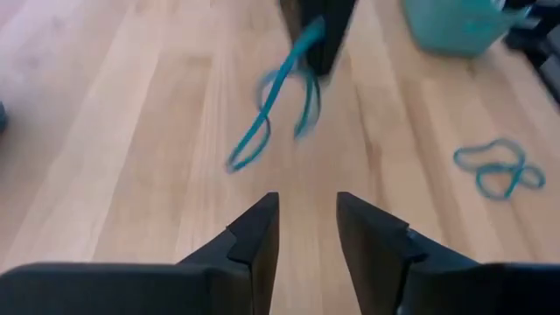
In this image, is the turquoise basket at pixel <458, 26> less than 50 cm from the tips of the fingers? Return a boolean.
True
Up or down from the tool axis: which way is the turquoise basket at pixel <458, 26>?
Up
